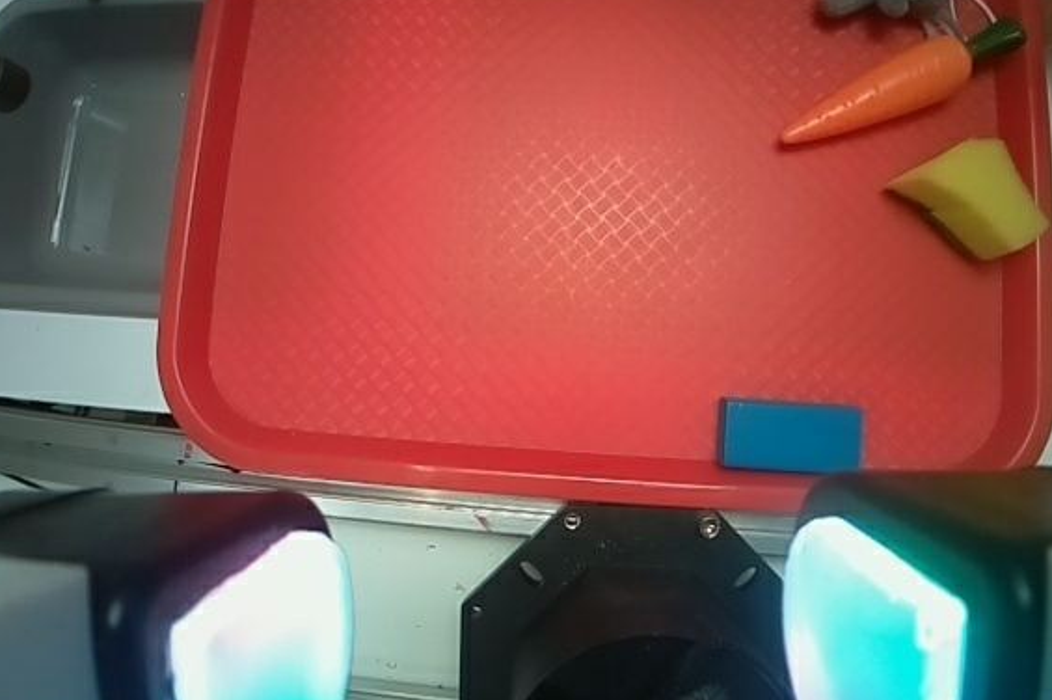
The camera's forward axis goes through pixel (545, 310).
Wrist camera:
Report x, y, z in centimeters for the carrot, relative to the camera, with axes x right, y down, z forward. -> (15.4, -10.0, 26.6)
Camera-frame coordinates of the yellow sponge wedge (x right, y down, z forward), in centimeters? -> (18.2, -4.7, 24.9)
